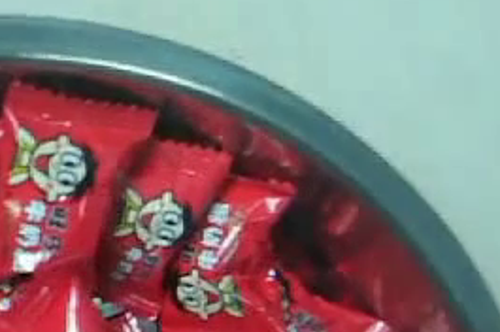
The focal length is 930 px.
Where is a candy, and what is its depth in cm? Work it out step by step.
Pixel: (68, 146)
Opposite edges: (47, 266), (82, 100)
Apparent span = √((82 − 47)² + (266 − 100)²) = 170 px
Real span ≈ 3.2 cm
Depth = focal length × real span / apparent span = 930 × 3.2 / 170 = 17.5 cm
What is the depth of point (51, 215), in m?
0.17
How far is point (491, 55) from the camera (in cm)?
22.0
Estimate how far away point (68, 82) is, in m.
0.17
